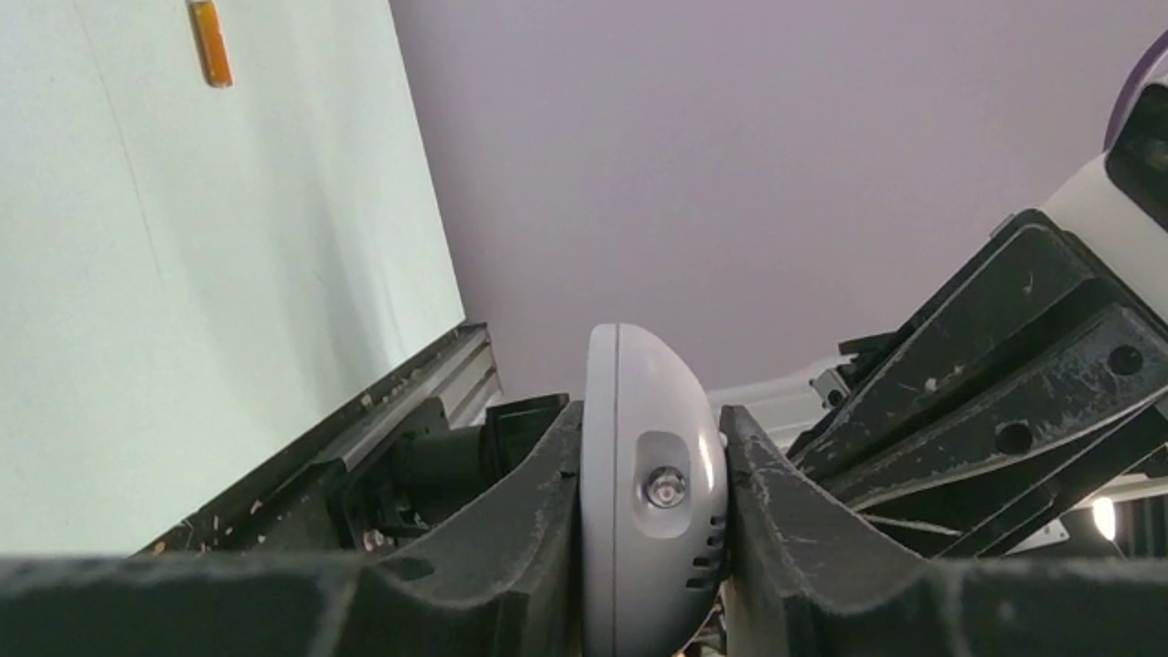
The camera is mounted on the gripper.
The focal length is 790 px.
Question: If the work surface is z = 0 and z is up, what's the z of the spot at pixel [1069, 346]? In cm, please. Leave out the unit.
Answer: 31.8

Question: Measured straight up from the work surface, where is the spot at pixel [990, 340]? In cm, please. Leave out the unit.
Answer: 30.1

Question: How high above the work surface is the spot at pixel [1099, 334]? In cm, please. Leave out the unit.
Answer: 32.5

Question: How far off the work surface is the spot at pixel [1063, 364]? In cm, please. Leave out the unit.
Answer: 31.6

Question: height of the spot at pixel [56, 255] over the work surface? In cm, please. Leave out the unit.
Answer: 0.0

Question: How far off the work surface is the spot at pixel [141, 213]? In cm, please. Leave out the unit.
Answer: 0.0

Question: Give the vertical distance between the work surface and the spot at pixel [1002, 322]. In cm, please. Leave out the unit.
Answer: 30.6

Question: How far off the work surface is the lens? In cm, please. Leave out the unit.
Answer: 22.5

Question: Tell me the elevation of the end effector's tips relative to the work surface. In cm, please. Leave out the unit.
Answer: 21.5

